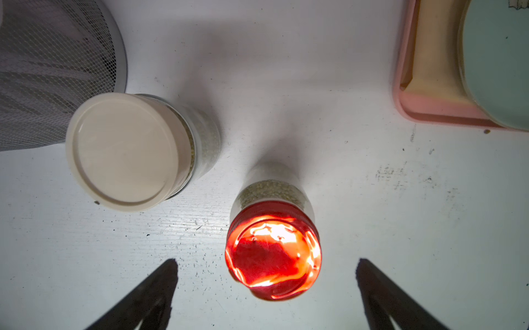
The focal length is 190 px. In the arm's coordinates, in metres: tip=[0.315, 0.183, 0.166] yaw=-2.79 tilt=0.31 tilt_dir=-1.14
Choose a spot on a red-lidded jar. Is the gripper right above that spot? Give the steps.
Red-lidded jar: pixel (274, 251)
Spot straight below the gripper: (267, 246)
Error right in the image ≈ 0.004 m
Error up in the image ≈ -0.003 m
Image right, in the arm's axes = (cos(yaw), sin(yaw)) = (cos(-2.79), sin(-2.79)) = (-0.939, -0.344)
Image up, in the arm's axes = (-sin(yaw), cos(yaw)) = (0.344, -0.939)
Move = error right * image right + error up * image up = 0.004 * (-0.939, -0.344) + (-0.003) * (0.344, -0.939) = (-0.005, 0.001) m
Target = tip + move = (0.315, 0.183) + (-0.005, 0.001) = (0.310, 0.184) m
Distance to move = sqrt((-0.005)^2 + 0.001^2) = 0.005 m
Lined up (within 0.02 m)? 0.005 < 0.02, so yes
